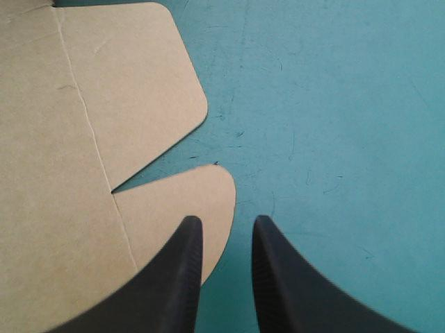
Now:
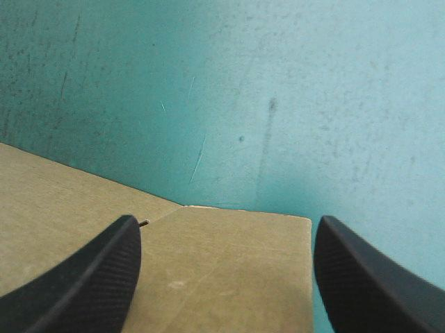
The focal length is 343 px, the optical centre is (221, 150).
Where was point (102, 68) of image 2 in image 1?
out of view
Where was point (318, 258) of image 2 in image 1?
on the gripper
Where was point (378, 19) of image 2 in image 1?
out of view
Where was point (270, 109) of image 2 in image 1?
out of view
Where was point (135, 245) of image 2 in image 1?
on the gripper
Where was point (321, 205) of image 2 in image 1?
[301, 26]
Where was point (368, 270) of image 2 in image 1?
on the gripper
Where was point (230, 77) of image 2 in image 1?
out of view
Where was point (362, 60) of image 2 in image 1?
out of view
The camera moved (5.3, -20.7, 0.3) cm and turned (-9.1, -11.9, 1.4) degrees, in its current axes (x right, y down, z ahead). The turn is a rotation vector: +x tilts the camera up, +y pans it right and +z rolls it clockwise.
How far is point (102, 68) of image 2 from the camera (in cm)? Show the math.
In image 1: out of view, so can't triangulate
Estimated depth ≈ 31.7 cm
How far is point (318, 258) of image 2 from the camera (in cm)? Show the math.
In image 1: it moves with the camera, so can't triangulate
Estimated depth ≈ 11.5 cm
